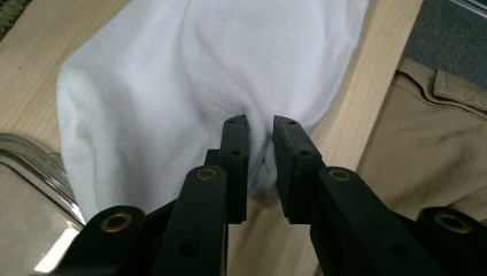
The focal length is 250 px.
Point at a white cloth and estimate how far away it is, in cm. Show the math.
Position in the image: (190, 63)
Endpoints: (59, 109), (326, 109)
Span in the image = 326 - 59 = 267 px
True span ~ 10.5 cm
Distance = focal length * true span / span in the image = 250 * 10.5 / 267 = 9.8 cm
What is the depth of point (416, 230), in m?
0.058
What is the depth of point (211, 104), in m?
0.099
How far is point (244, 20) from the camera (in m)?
0.108
